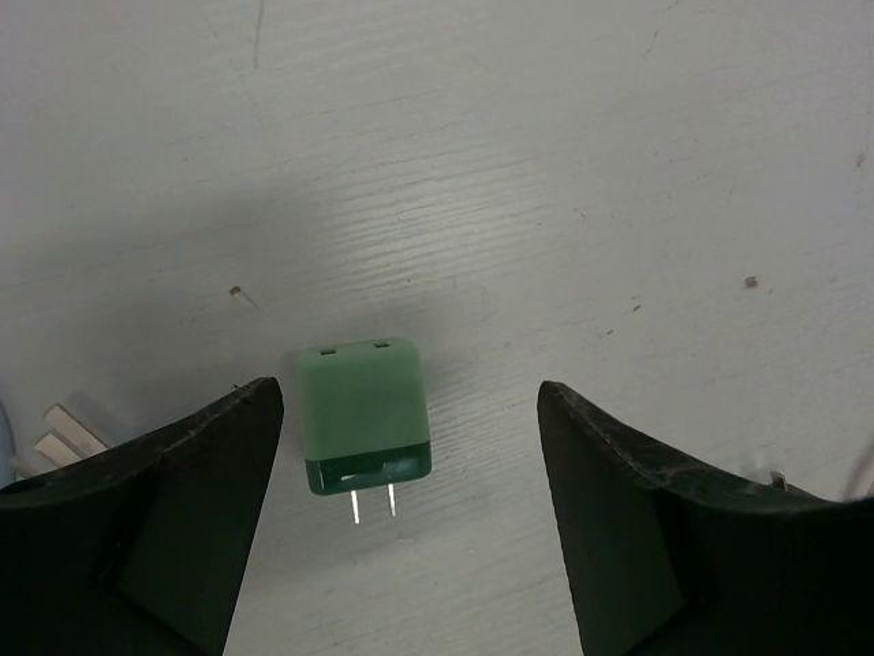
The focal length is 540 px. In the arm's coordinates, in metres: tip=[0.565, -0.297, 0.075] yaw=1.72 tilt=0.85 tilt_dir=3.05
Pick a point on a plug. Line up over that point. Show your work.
Plug: at (365, 429)
Spot straight below the gripper: (392, 381)
Error right in the image ~ -0.008 m
Error up in the image ~ -0.015 m
Image right, in the arm's axes = (cos(yaw), sin(yaw)) = (cos(1.72), sin(1.72)) = (-0.149, 0.989)
Image up, in the arm's axes = (-sin(yaw), cos(yaw)) = (-0.989, -0.149)
Move = error right * image right + error up * image up = -0.008 * (-0.149, 0.989) + (-0.015) * (-0.989, -0.149) = (0.016, -0.006) m
Target = tip + move = (0.565, -0.297) + (0.016, -0.006) = (0.581, -0.303) m
Length of the move = sqrt(0.016**2 + (-0.006)**2) = 0.017 m
Already lined up (within 0.02 m)? 0.017 < 0.02, so yes
